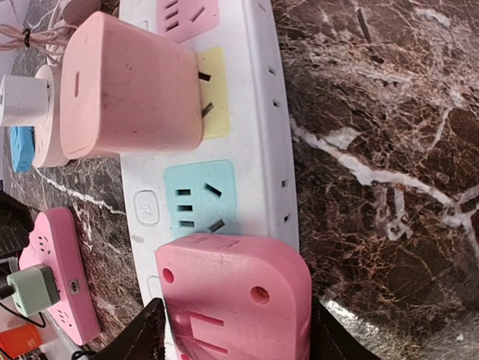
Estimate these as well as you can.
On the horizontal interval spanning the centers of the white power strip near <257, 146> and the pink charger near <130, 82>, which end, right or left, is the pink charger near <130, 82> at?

left

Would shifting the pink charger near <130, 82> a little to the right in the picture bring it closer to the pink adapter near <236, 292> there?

yes

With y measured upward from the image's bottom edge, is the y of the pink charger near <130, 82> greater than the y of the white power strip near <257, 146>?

yes

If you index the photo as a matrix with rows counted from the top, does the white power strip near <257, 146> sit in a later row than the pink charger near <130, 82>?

yes

